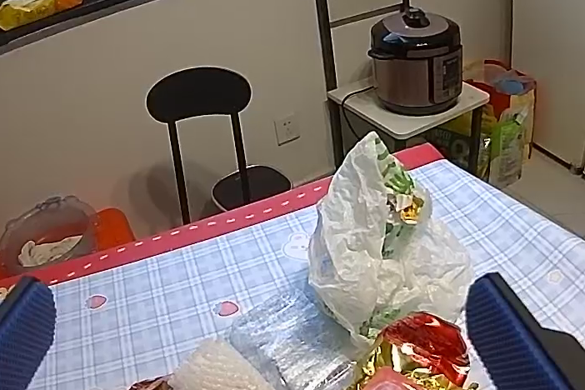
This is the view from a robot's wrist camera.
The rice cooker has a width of 0.263 m.
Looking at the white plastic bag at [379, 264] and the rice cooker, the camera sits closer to the white plastic bag.
